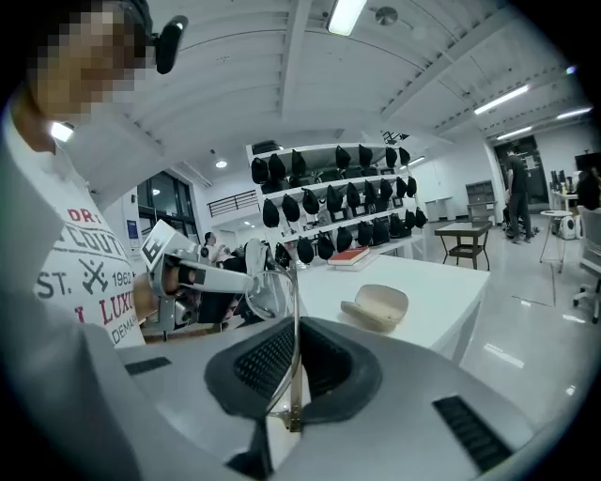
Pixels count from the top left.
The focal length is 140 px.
**Of the two, the surface at <332, 295> and the surface at <271, 170>, which one is farther back?**
surface at <271, 170>

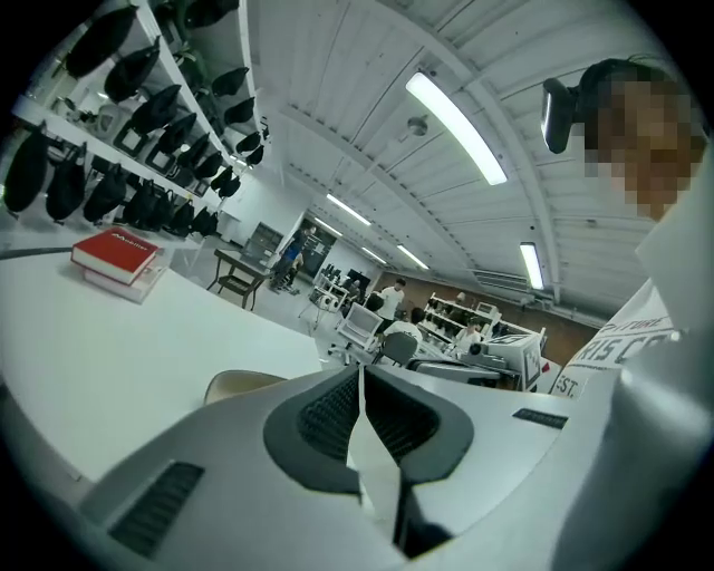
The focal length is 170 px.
**Of the two, the surface at <456, 277> and the surface at <415, 173>, which one is farther back?**
surface at <456, 277>

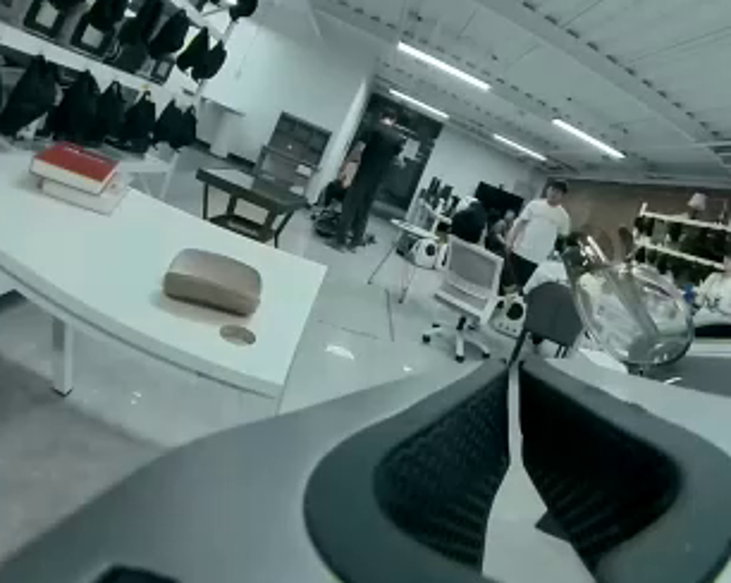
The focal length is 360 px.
**Of the two, the surface at <600, 134> and the surface at <240, 72>, which one is farther back?**
surface at <240, 72>

